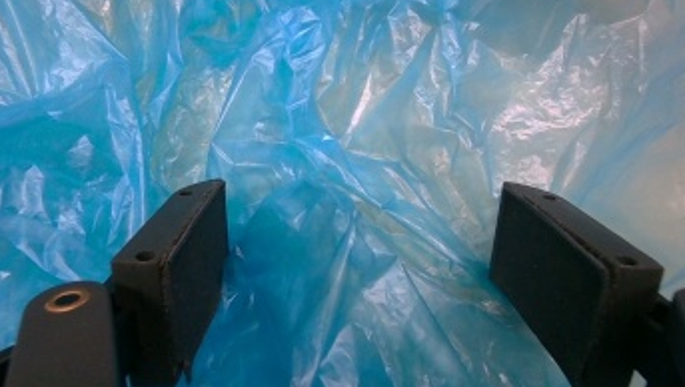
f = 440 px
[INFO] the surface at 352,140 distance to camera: 12 centimeters
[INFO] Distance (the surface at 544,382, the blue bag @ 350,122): 8 centimeters
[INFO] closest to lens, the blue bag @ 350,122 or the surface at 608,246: the surface at 608,246
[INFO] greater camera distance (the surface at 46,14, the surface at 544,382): the surface at 46,14
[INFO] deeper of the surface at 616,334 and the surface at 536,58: the surface at 536,58
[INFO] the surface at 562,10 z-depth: 16 centimeters
